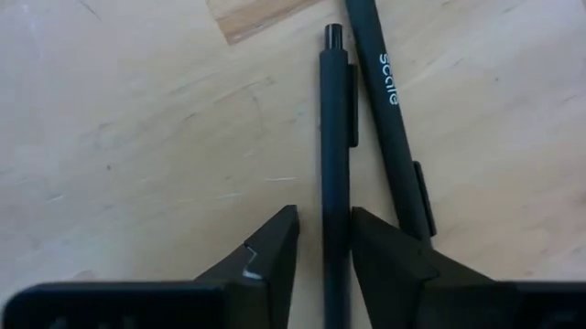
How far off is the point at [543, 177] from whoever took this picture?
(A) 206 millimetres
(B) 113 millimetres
(B) 113 millimetres
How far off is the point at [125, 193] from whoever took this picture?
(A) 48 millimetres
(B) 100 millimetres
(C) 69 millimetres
(B) 100 millimetres
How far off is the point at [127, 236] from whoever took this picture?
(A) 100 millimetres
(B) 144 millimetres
(A) 100 millimetres
